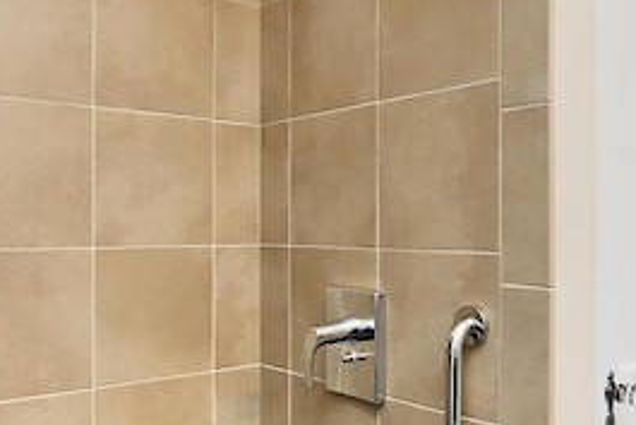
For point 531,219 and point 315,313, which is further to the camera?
point 315,313

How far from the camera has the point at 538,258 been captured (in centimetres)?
121

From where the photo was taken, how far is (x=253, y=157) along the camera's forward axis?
1818mm

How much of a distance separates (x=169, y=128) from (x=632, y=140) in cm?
97

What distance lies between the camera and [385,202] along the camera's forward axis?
58.8 inches

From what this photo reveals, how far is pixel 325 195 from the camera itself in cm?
163

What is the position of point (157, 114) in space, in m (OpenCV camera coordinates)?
(-0.36, -0.22, 1.66)

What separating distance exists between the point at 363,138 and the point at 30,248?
0.71 meters

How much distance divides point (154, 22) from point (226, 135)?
300 mm

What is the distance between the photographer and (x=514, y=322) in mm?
1246

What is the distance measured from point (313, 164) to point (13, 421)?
822 millimetres

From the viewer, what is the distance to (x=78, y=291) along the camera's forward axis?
5.00 ft

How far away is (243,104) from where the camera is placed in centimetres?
181

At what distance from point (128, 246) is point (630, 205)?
1.03 metres

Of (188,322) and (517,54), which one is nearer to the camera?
(517,54)

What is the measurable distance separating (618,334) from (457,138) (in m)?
0.48

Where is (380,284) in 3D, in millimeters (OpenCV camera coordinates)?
(127, 149, 1495)

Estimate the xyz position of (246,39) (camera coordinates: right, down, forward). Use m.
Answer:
(-0.18, -0.42, 1.82)

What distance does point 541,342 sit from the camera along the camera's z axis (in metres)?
1.20

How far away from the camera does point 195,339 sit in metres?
1.71

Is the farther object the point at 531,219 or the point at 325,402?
the point at 325,402
